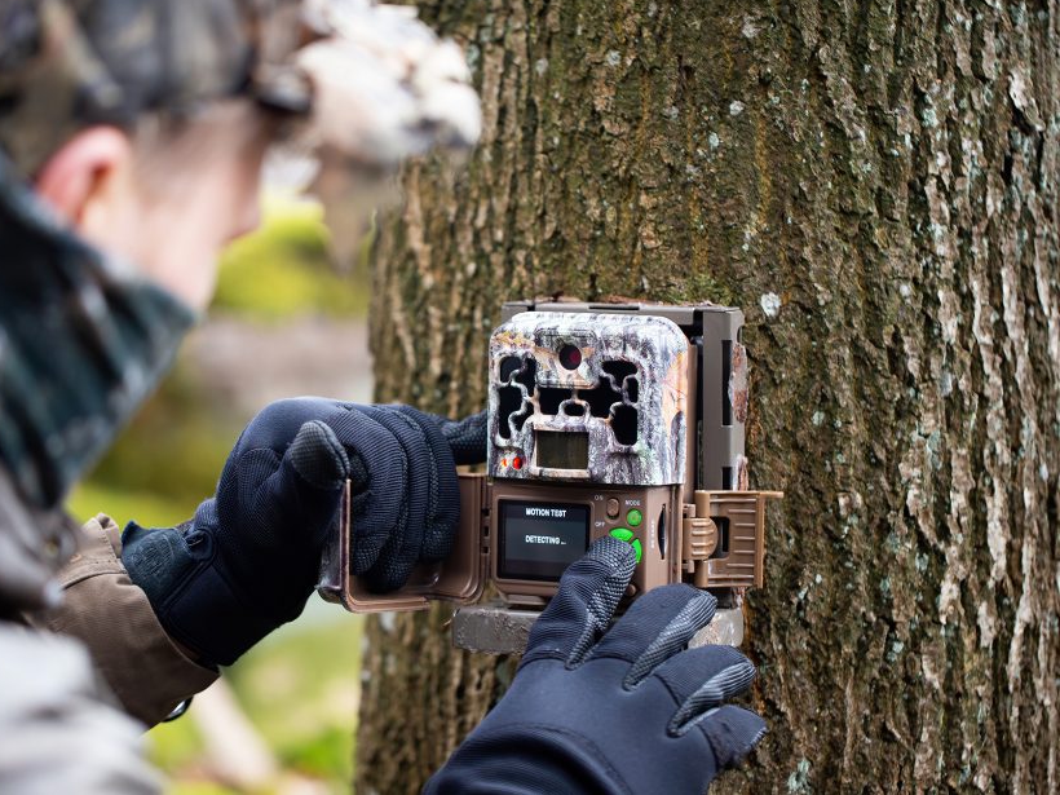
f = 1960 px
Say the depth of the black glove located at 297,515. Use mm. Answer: approximately 796 millimetres
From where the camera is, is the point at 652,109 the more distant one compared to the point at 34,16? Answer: yes
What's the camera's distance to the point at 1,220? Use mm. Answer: approximately 595 millimetres
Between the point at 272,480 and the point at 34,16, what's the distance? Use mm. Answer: approximately 270 millimetres
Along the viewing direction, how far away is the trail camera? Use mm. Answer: approximately 765 millimetres
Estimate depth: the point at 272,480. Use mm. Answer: approximately 804 millimetres
